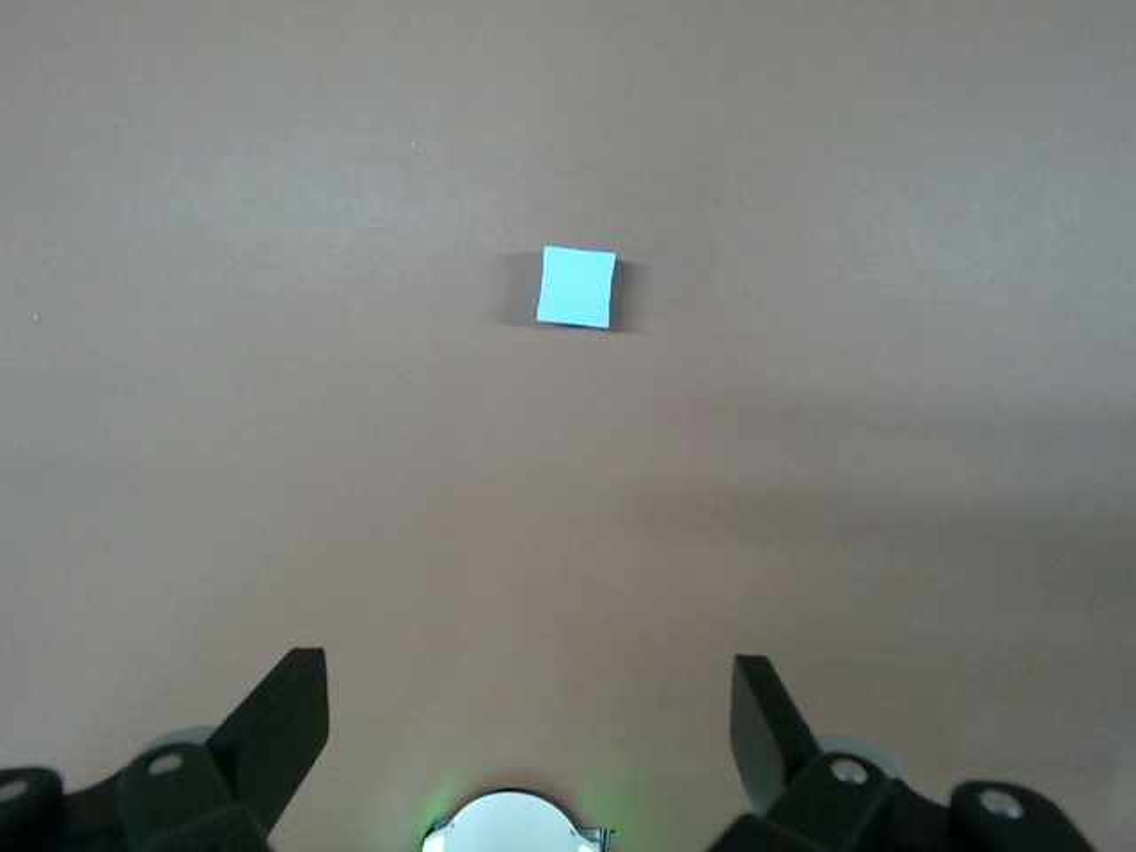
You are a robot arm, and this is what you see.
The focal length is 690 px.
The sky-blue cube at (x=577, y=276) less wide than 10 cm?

yep

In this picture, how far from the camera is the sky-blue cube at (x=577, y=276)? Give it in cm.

56.2

